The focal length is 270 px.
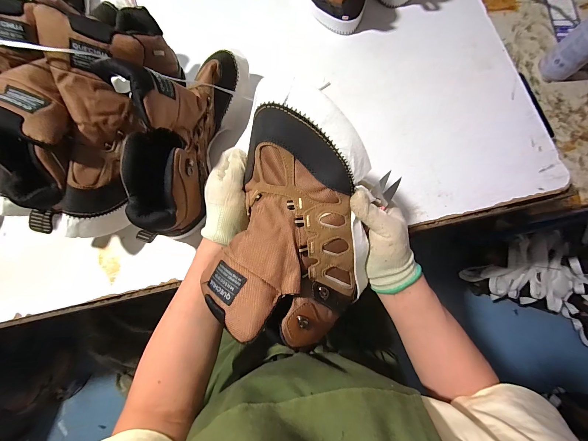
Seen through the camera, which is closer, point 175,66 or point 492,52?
point 175,66

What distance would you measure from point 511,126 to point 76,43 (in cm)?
62.6

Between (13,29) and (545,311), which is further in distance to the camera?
(545,311)

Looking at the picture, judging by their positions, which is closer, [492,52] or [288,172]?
[288,172]

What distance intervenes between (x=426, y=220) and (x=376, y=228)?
0.18m

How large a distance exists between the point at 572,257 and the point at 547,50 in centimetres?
84.8

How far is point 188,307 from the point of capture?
0.30 metres

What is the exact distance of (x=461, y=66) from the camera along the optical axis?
472 mm

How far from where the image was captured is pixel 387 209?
295mm

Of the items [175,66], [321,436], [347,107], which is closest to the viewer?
[321,436]

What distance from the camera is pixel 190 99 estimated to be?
322 mm

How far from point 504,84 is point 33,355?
5.268ft

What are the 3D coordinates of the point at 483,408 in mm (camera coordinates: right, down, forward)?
(194, 192, 273)

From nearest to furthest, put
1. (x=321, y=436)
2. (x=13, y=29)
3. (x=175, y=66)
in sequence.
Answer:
1. (x=321, y=436)
2. (x=13, y=29)
3. (x=175, y=66)

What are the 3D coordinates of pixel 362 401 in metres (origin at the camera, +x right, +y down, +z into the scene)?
(0.061, 0.162, 0.239)

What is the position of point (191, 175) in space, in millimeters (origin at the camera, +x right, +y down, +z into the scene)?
(-122, -54, 319)

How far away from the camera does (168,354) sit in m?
0.29

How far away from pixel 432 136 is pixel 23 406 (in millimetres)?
1535

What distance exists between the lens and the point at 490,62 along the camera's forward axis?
1.556ft

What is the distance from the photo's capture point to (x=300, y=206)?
26.8 cm

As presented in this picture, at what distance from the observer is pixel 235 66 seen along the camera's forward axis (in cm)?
40.3

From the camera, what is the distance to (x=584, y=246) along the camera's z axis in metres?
1.00

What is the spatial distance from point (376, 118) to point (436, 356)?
36.5 cm
